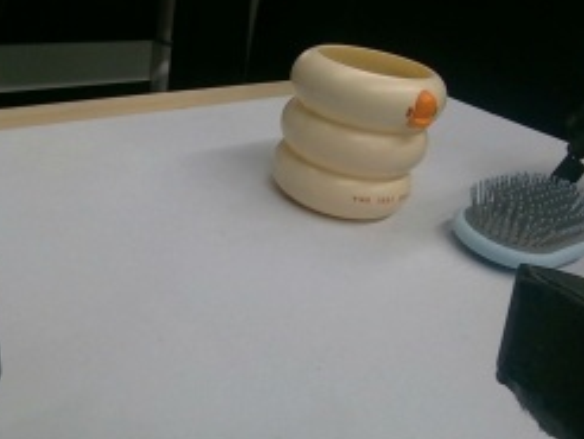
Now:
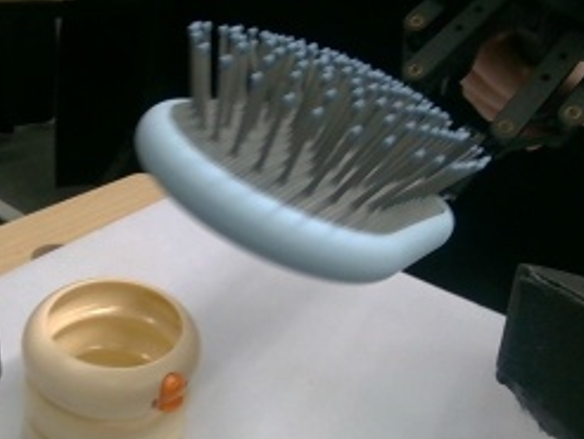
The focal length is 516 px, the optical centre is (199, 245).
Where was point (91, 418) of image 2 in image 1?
[348, 126]
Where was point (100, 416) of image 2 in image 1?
[357, 122]
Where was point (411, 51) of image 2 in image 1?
moved
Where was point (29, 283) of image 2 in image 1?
[260, 111]
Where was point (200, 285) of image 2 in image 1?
hidden
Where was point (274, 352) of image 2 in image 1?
hidden
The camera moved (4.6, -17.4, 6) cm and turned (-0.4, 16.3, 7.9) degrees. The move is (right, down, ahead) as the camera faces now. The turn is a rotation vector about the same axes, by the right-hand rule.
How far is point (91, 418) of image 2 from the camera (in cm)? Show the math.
Match in image 1: (348, 126)
Lens distortion: small
Corrected for the turn = (348, 126) rotated by (0.4, -16.3, -7.9) degrees = (181, 118)
Shift in y = 118 - 418 = -300 px
Pixels from centre = 118 - 245 = -127 px
Depth = (focal length * move down - pixels from centre * move ahead) / shift = (516 * (-17.4) - (-127) * 6) / (-300) = (-8978.4 - (-762)) / (-300) = -8216.4 / (-300) = 27.4 cm
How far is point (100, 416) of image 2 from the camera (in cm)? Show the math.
Match in image 1: (357, 122)
Lens distortion: small
Corrected for the turn = (357, 122) rotated by (0.4, -16.3, -7.9) degrees = (188, 113)
Shift in y = 113 - 416 = -303 px
Pixels from centre = 113 - 245 = -132 px
Depth = (focal length * move down - pixels from centre * move ahead) / shift = (516 * (-17.4) - (-132) * 6) / (-303) = (-8978.4 - (-792)) / (-303) = -8186.4 / (-303) = 27.0 cm
